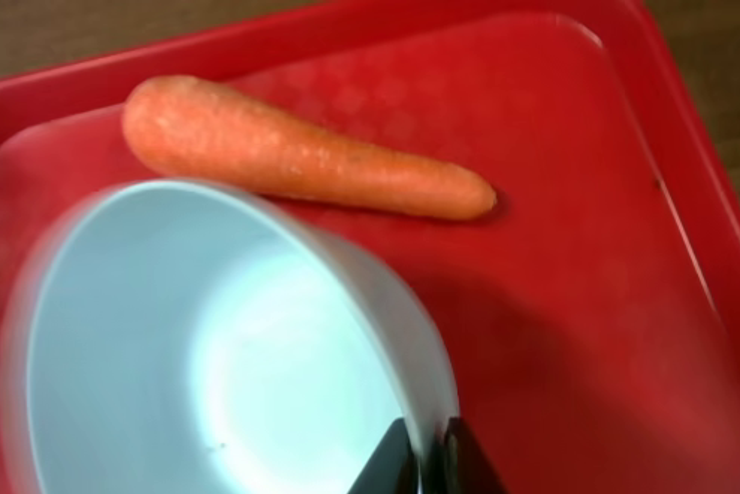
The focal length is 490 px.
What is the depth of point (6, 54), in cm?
21.4
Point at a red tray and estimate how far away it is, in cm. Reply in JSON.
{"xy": [651, 416], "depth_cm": 16.6}
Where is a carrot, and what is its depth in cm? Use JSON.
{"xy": [205, 133], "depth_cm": 16.0}
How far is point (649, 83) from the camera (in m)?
0.190
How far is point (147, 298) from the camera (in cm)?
13.1
